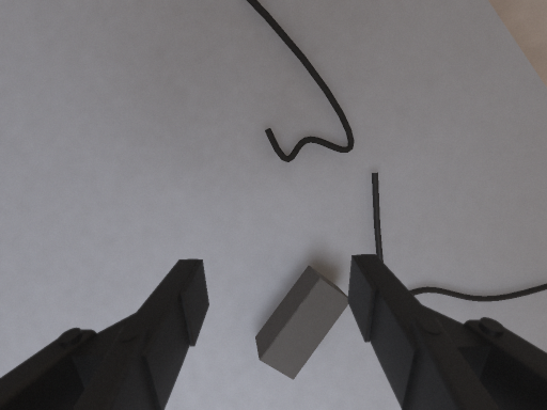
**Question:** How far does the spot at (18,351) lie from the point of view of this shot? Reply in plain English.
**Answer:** About 19.3 cm from the camera.

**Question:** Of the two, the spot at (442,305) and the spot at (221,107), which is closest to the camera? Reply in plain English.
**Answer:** That would be the spot at (221,107).

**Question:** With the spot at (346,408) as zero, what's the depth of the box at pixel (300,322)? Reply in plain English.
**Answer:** Around -5.6 cm, I think.

